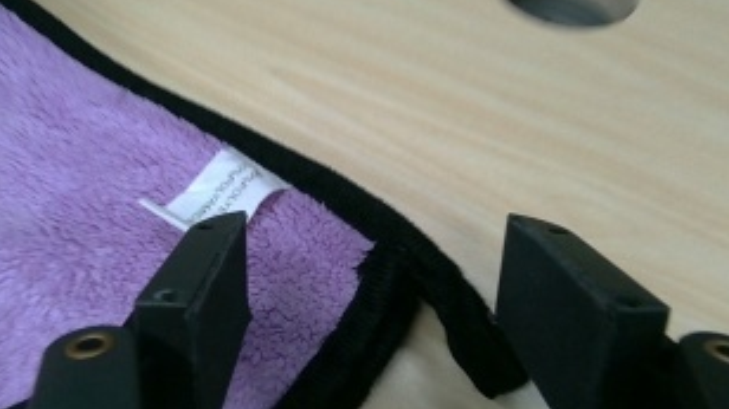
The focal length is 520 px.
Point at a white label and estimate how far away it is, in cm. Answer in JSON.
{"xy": [218, 197], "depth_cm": 12.8}
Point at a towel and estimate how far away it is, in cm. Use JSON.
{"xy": [1, 202], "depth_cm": 13.2}
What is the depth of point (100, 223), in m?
0.127
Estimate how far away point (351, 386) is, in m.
0.109
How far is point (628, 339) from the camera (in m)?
0.065
